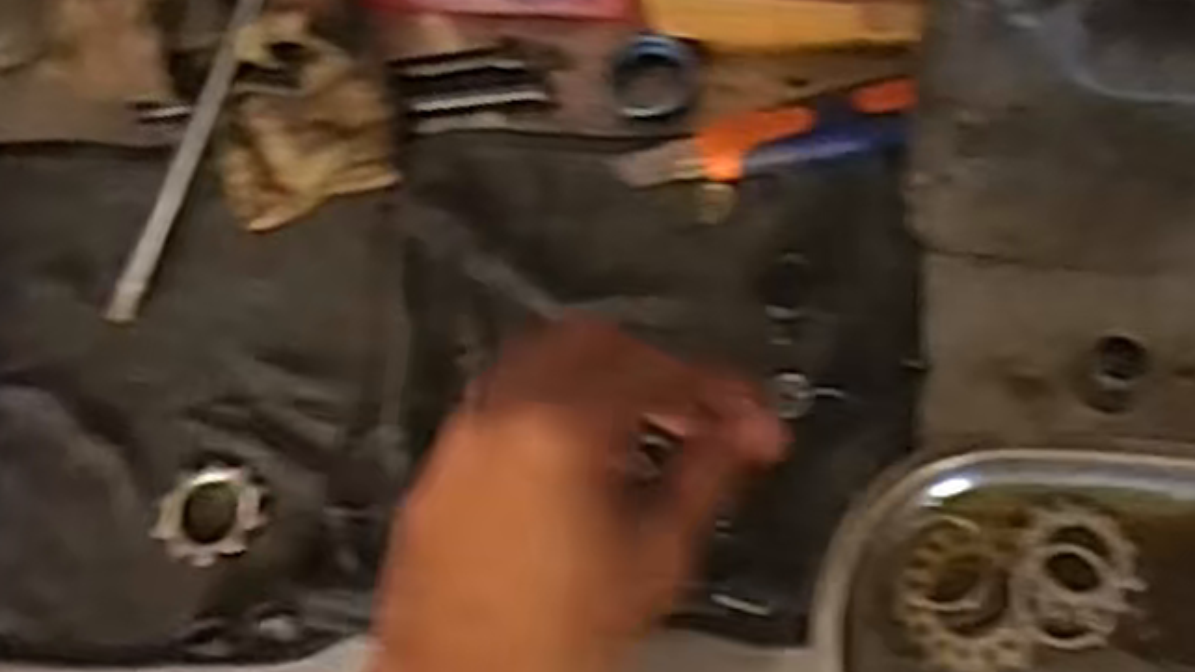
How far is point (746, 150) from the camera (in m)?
0.605
